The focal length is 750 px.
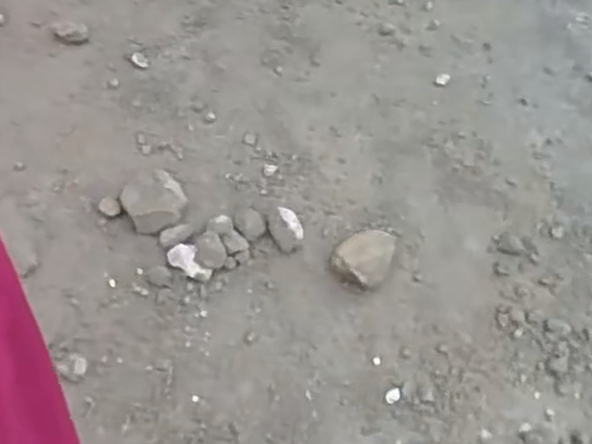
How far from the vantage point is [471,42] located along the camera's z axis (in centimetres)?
173.0

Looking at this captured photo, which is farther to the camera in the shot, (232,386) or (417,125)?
(417,125)

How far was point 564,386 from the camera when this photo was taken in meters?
1.328

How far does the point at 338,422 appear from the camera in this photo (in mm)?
1251

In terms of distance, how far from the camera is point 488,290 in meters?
1.404

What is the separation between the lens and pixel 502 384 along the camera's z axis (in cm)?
133.2

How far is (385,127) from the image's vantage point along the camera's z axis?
1.577 meters

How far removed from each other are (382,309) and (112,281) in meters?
0.489

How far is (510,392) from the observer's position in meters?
1.324

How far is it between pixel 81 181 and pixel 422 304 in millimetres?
677

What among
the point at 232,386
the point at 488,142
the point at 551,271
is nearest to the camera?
the point at 232,386

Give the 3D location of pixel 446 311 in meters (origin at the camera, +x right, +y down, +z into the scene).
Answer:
(0.267, 0.161, 1.371)

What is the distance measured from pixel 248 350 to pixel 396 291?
0.295 meters

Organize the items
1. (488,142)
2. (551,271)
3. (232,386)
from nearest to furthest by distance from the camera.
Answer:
(232,386) < (551,271) < (488,142)

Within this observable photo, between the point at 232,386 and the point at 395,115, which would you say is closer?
the point at 232,386

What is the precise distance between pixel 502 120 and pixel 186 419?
35.53 inches

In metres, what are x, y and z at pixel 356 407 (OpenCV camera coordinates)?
(0.099, 0.311, 1.265)

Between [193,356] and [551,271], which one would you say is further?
[551,271]

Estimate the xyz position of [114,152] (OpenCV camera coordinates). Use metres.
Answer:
(-0.363, -0.138, 1.465)

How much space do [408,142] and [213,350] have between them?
604 mm

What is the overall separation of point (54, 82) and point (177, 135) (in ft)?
0.974

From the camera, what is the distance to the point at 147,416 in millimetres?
1221

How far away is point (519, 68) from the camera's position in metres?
1.694
